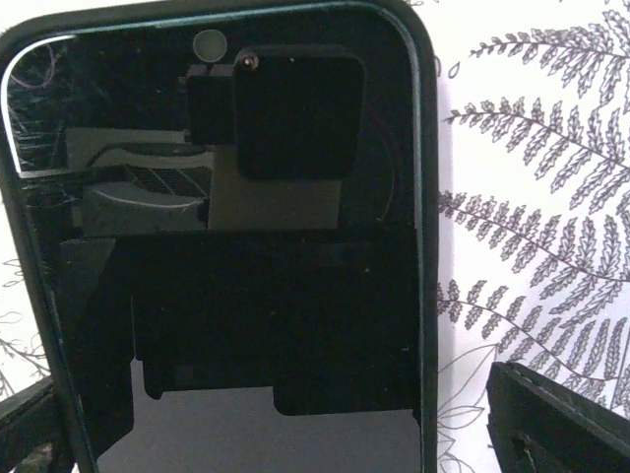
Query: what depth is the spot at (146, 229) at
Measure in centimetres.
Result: 8.2
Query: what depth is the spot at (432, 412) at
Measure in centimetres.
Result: 10.1
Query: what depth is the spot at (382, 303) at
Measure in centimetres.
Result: 9.1
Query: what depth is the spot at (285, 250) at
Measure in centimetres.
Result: 8.6
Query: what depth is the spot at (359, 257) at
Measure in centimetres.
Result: 8.8
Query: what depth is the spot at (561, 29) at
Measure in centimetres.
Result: 8.3
